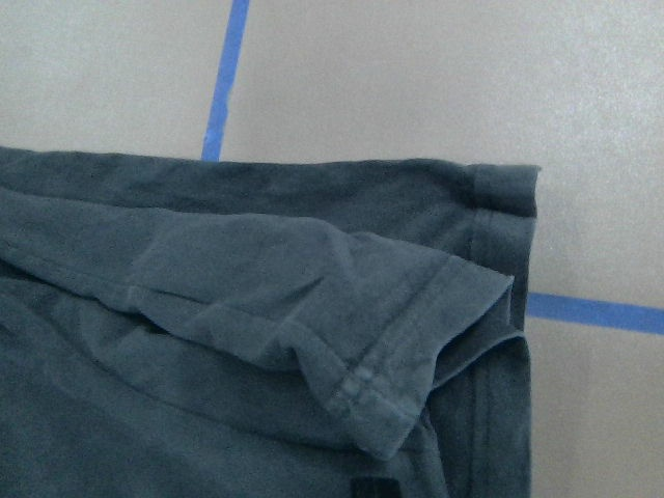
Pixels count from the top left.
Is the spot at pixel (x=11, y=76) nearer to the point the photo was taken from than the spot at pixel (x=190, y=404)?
nope
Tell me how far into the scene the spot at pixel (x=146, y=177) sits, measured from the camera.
0.236 m
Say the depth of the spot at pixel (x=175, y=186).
0.232 m
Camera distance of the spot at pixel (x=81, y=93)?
0.265 m
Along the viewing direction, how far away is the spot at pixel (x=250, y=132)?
0.237 m
